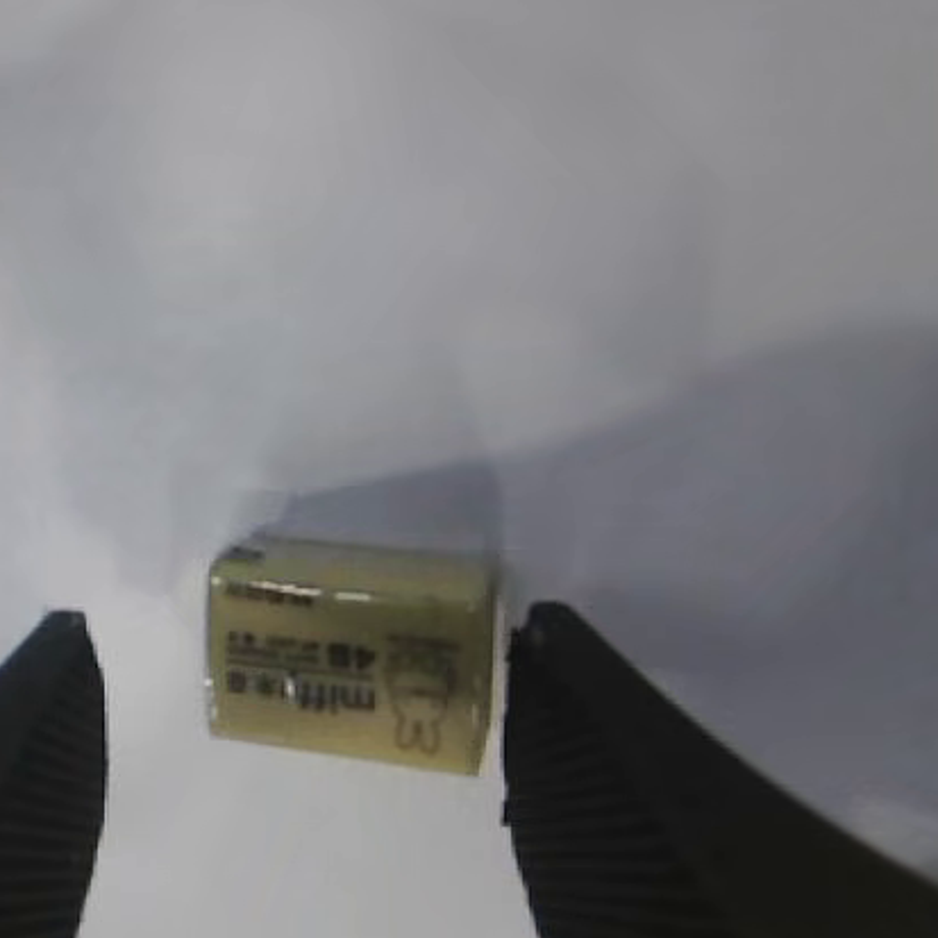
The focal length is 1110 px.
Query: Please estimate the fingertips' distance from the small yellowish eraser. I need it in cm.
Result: 1.2 centimetres.
